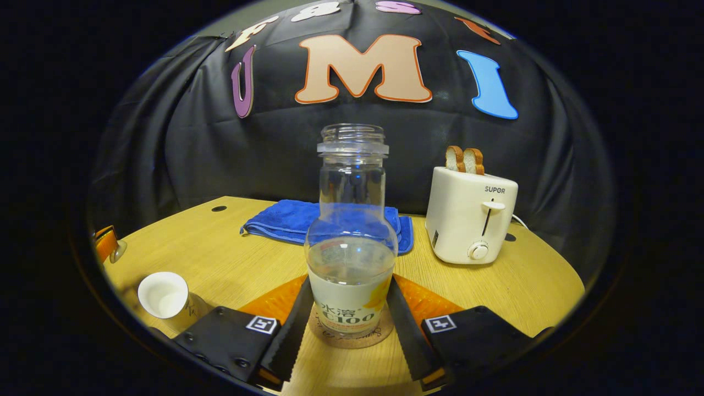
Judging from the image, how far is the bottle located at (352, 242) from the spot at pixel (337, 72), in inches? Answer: 19.3
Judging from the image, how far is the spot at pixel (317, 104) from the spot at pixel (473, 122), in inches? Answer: 16.3
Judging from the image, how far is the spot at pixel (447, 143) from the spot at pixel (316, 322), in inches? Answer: 18.3
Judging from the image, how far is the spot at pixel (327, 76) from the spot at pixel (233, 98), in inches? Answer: 15.1
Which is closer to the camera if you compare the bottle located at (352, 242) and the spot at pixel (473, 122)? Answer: bottle located at (352, 242)
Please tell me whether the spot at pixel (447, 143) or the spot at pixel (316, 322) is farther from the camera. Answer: spot at pixel (447, 143)
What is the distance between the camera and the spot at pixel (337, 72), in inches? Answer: 13.7
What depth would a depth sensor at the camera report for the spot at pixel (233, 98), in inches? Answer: 16.8
